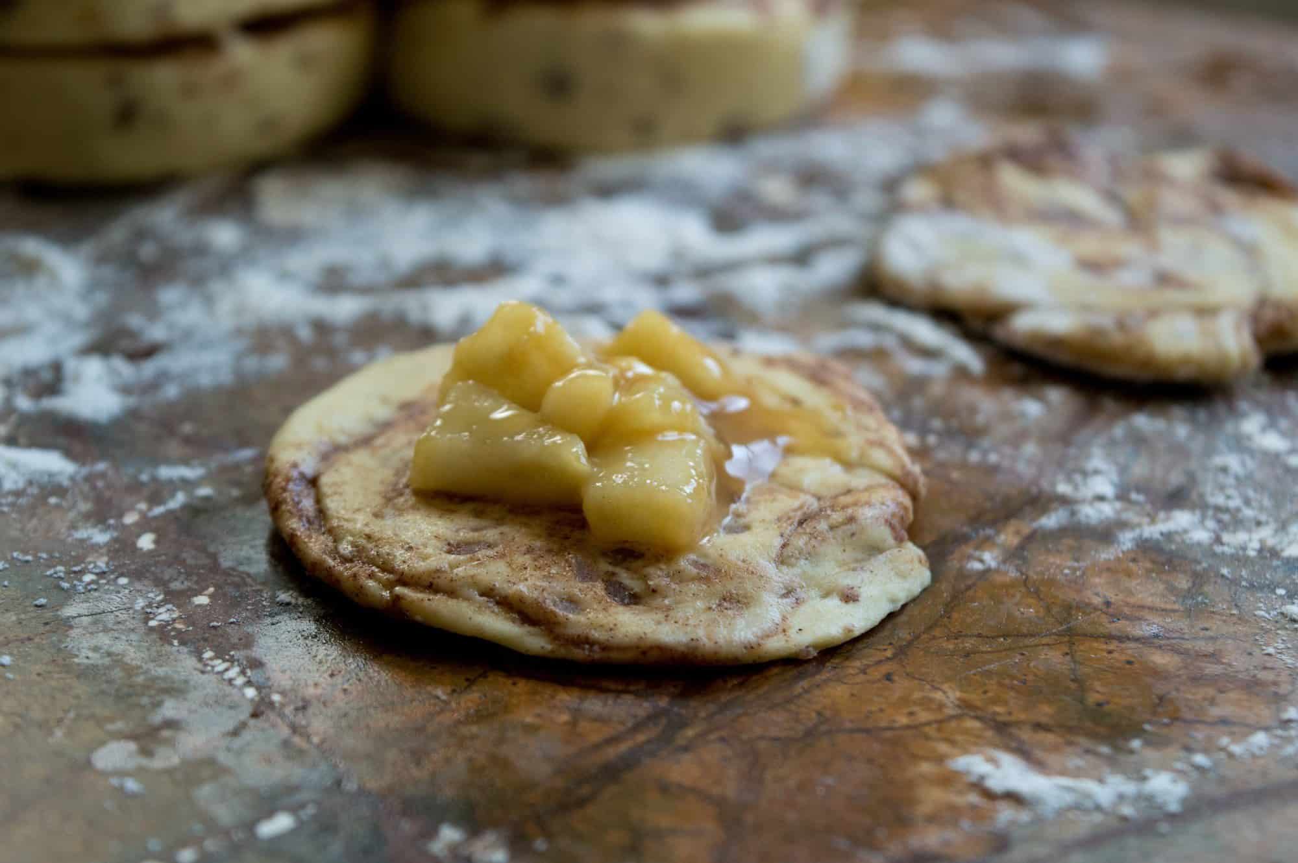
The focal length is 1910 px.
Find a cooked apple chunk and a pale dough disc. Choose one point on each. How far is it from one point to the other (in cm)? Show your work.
Cooked apple chunk: pixel (497, 451), depth ~ 28.4 cm
Pale dough disc: pixel (551, 559), depth ~ 27.7 cm
Offset in the image plane ~ 1.8 cm
Depth offset = 28.4 - 27.7 = 0.7 cm
Straight-line distance = sqrt(offset in the image plane**2 + depth offset**2) = sqrt(1.8**2 + 0.7**2) = 1.9 cm
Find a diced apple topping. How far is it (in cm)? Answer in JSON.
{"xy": [601, 427], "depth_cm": 28.3}
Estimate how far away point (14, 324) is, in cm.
36.3
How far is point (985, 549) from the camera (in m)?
0.300
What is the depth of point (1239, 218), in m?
0.402
